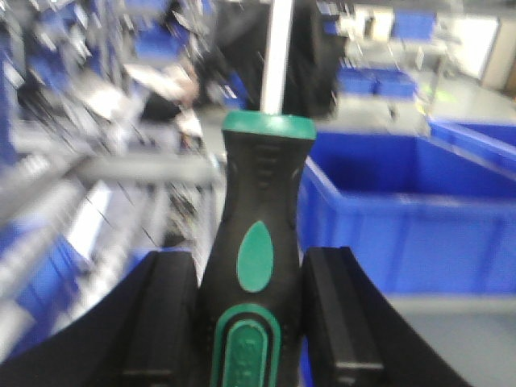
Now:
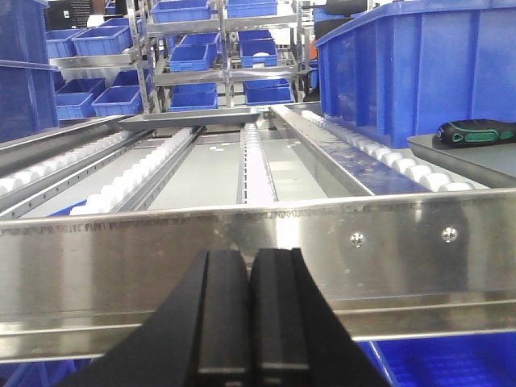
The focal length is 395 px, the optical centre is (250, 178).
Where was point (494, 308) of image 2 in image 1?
out of view
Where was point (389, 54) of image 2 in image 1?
[333, 232]
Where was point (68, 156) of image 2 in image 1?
[20, 255]
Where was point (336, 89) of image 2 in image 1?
hidden
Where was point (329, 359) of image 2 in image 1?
on the gripper
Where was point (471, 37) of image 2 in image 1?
[403, 230]
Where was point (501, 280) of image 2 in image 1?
out of view
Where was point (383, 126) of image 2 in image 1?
hidden
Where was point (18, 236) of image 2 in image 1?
out of view
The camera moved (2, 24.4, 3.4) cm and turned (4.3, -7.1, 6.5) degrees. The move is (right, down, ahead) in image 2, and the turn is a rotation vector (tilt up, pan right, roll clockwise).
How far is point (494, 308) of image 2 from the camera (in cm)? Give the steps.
Same point in image 1: out of view, so can't triangulate
Estimated depth ≈ 26.8 cm
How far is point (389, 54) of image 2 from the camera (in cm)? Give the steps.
Same point in image 1: (333, 232)
Lens distortion: small
Corrected for the turn = (333, 232) rotated by (-4.3, 7.1, -6.5) degrees = (395, 252)
Parallax in y = 252 − 54 = 198 px
Pixels from centre = 252 − 178 = 74 px
Depth = (focal length × move down − pixels from centre × move ahead) ÷ parallax = (395 × 24.4 − 74 × 3.4) ÷ 198 = (9638 − 251.6) ÷ 198 = 9386.4 ÷ 198 = 47.4 cm
